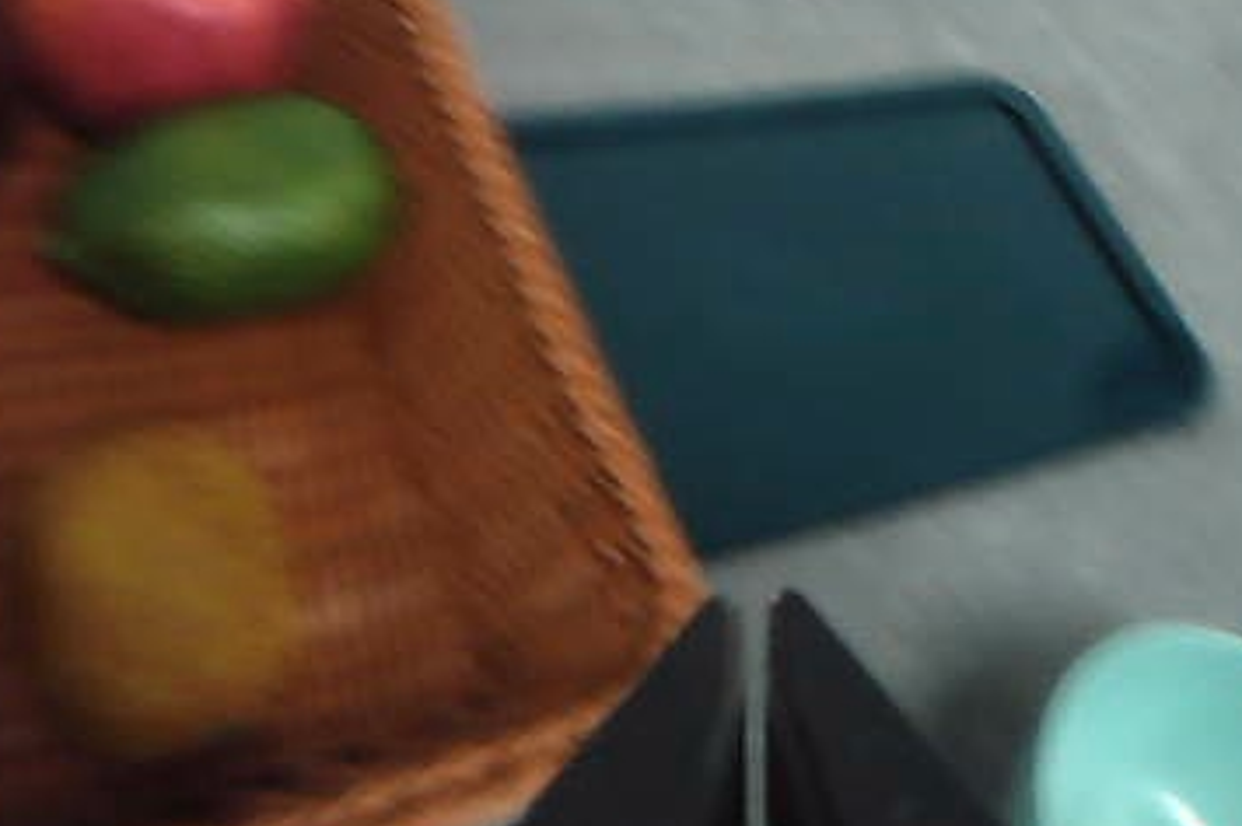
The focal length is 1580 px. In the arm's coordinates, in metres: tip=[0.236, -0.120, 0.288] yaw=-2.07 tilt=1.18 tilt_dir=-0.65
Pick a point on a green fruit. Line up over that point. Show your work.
Green fruit: pixel (236, 208)
Spot straight below the gripper: below the picture
Gap right in the picture ≈ -0.068 m
Gap up in the picture ≈ 0.217 m
Picture right, in the arm's axes = (cos(yaw), sin(yaw)) = (cos(-2.07), sin(-2.07)) = (-0.479, -0.878)
Picture up, in the arm's axes = (-sin(yaw), cos(yaw)) = (0.878, -0.479)
Move = gap right × picture right + gap up × picture up = -0.068 × (-0.479, -0.878) + 0.217 × (0.878, -0.479) = (0.223, -0.044) m
New position = tip + move = (0.236, -0.120) + (0.223, -0.044) = (0.459, -0.164) m
Distance to move = √(0.223² + (-0.044)²) = 0.227 m
Lined up before the move (within 0.02 m)? 0.227 ≥ 0.02, so no
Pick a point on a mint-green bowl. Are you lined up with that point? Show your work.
Mint-green bowl: pixel (1208, 792)
Spot straight below the gripper: below the picture
Gap right in the picture ≈ 0.220 m
Gap up in the picture ≈ 0.144 m
Picture right, in the arm's axes = (cos(yaw), sin(yaw)) = (cos(-2.07), sin(-2.07)) = (-0.479, -0.878)
Picture up, in the arm's axes = (-sin(yaw), cos(yaw)) = (0.878, -0.479)
Move = gap right × picture right + gap up × picture up = 0.220 × (-0.479, -0.878) + 0.144 × (0.878, -0.479) = (0.021, -0.262) m
New position = tip + move = (0.236, -0.120) + (0.021, -0.262) = (0.257, -0.382) m
Distance to move = √(0.021² + (-0.262)²) = 0.263 m
Lined up (within 0.02 m)? 0.263 ≥ 0.02, so no
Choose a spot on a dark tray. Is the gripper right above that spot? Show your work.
Dark tray: pixel (865, 295)
Spot straight below the gripper: below the picture
Gap right in the picture ≈ 0.125 m
Gap up in the picture ≈ 0.302 m
Picture right, in the arm's axes = (cos(yaw), sin(yaw)) = (cos(-2.07), sin(-2.07)) = (-0.479, -0.878)
Picture up, in the arm's axes = (-sin(yaw), cos(yaw)) = (0.878, -0.479)
Move = gap right × picture right + gap up × picture up = 0.125 × (-0.479, -0.878) + 0.302 × (0.878, -0.479) = (0.205, -0.254) m
New position = tip + move = (0.236, -0.120) + (0.205, -0.254) = (0.441, -0.374) m
Distance to move = √(0.205² + (-0.254)²) = 0.326 m
Lined up (within 0.02 m)? 0.326 ≥ 0.02, so no
